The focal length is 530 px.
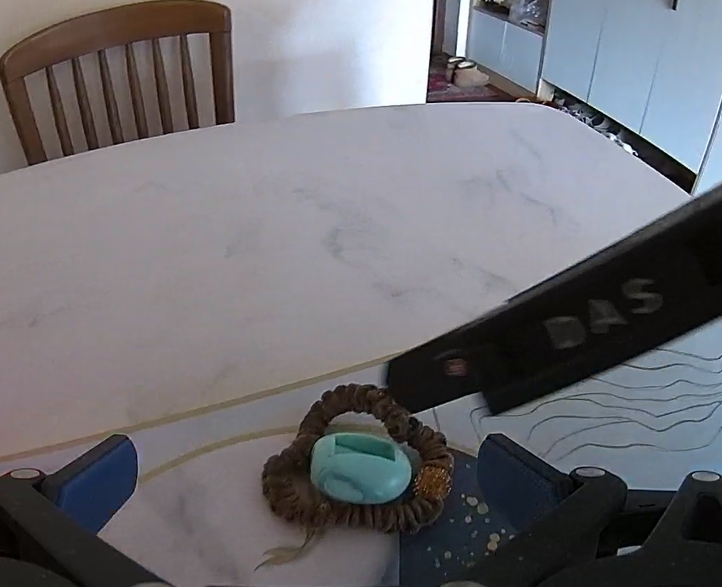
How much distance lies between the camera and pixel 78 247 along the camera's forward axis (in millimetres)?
314

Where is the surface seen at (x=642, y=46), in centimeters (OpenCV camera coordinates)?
(116.8, -100.3, 178.5)

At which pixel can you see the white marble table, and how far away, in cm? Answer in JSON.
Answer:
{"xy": [244, 266], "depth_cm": 30.7}

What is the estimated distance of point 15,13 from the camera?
762 mm

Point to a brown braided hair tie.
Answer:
[308,497]

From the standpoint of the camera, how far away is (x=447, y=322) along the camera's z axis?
282 mm

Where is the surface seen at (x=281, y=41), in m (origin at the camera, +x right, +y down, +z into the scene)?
(-0.165, -0.556, 1.073)

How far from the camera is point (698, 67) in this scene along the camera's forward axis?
5.192 feet

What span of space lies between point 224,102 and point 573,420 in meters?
0.95

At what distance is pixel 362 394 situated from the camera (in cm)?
21.3

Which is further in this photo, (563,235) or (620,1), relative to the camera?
(620,1)

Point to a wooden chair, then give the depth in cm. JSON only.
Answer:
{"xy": [123, 74], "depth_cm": 90.6}

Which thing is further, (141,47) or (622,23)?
(622,23)

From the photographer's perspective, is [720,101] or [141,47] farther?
[720,101]

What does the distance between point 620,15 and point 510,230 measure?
6.896ft

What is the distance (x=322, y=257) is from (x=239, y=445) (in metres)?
0.14

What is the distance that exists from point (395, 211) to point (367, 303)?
95 mm

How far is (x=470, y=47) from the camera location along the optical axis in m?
2.81

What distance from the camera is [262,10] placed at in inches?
39.69

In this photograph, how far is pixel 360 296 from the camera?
0.29 meters
